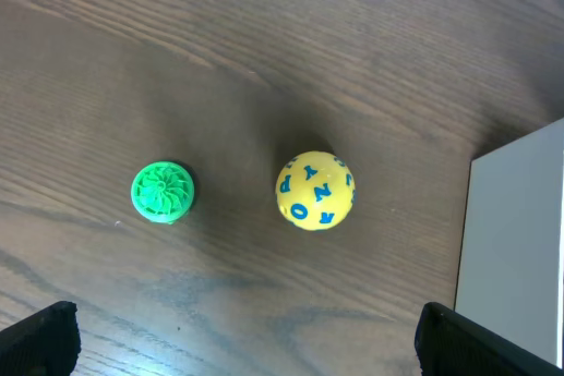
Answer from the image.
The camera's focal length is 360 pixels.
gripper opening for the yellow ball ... 61 mm
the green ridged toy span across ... 52 mm
